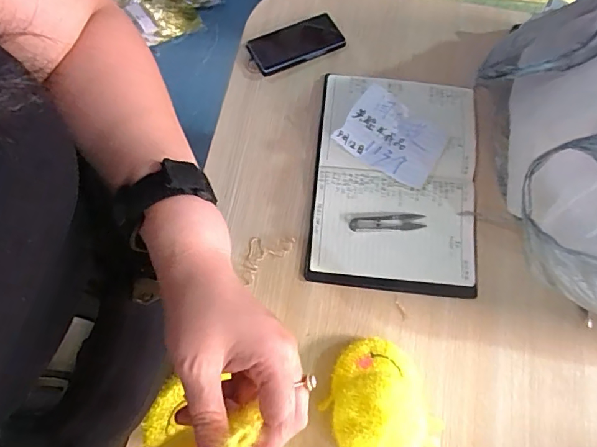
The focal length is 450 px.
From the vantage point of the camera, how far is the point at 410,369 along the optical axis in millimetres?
623

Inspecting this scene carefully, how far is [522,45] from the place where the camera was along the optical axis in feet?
2.045

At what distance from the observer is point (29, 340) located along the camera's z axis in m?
0.282

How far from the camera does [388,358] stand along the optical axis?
0.620 metres

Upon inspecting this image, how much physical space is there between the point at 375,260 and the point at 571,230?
261mm

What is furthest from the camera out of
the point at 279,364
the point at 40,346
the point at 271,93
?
the point at 271,93

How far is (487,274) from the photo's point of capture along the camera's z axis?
27.25 inches

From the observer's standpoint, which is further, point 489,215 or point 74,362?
point 489,215

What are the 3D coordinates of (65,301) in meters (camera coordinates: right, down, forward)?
(-0.159, 0.053, 0.307)

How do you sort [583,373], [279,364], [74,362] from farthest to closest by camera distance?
1. [583,373]
2. [74,362]
3. [279,364]

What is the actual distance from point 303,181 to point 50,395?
19.50 inches

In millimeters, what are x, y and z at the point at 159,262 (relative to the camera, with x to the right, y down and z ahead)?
(-86, 24, 280)

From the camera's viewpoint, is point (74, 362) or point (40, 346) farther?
point (74, 362)

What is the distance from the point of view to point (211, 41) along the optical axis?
1626 millimetres

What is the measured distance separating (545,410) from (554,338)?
0.338 ft

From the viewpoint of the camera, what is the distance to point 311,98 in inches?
30.83

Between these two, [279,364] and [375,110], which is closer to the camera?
[279,364]

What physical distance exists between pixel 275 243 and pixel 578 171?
40.9 cm

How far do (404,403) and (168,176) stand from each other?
0.417 metres

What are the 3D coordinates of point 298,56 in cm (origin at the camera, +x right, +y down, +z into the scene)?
(-0.1, -29.5, 79.5)

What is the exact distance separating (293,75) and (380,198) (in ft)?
0.892

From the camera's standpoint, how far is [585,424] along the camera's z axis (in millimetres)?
636

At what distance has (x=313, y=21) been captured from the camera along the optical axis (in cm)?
81.5
